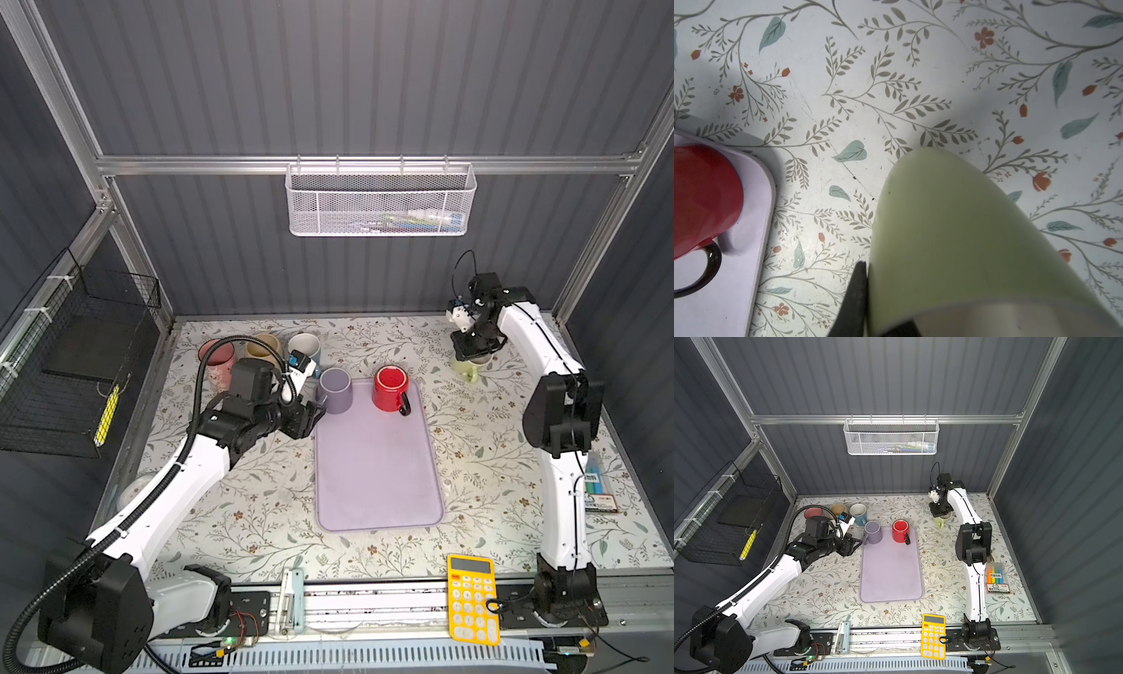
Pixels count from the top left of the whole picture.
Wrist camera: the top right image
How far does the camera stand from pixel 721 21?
0.471 feet

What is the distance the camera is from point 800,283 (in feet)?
0.631

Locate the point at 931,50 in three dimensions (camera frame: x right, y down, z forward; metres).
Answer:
(0.026, -0.093, 0.161)

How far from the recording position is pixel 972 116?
0.173 meters

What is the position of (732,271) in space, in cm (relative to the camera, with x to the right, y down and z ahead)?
(-17.6, 10.3, 18.2)

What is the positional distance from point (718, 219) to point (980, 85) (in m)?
0.248

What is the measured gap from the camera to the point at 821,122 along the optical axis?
0.165m

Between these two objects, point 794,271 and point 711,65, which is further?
point 794,271

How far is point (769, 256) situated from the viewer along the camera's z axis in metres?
0.185

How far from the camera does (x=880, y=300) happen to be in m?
0.061

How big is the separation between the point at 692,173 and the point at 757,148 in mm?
50

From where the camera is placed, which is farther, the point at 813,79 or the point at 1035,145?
the point at 1035,145

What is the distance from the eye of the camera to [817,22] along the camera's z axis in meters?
0.150

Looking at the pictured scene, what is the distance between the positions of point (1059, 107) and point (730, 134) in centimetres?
29.4

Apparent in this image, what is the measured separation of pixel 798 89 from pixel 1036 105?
0.678 ft

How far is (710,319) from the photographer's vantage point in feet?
0.626

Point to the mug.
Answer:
(951, 233)
